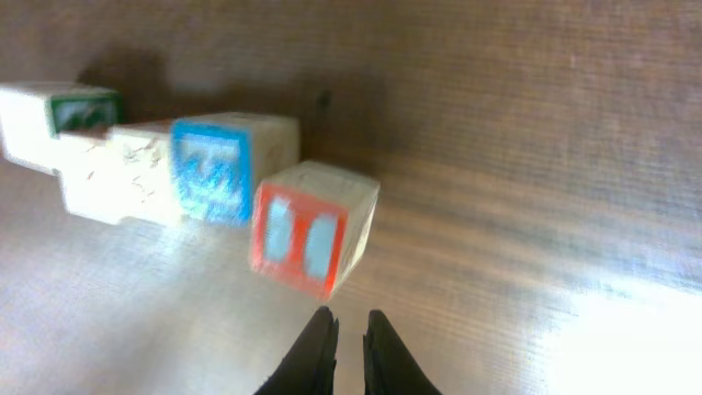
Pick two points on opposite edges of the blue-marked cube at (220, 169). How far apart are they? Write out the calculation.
True size ≈ 3.5 cm
Opposite edges: (172, 169), (282, 169)
Size in pixels = 282 - 172 = 110 px
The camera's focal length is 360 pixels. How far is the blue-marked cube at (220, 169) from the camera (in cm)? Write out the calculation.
Distance = focal length × true size / size in pixels = 360 × 3.5 / 110 = 11.5 cm
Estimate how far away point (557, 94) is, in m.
0.098
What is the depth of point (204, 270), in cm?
16.9
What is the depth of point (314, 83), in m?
0.122
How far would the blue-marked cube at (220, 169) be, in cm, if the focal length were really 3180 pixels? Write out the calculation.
Distance = focal length × true size / size in pixels = 3180 × 3.5 / 110 = 101.2 cm
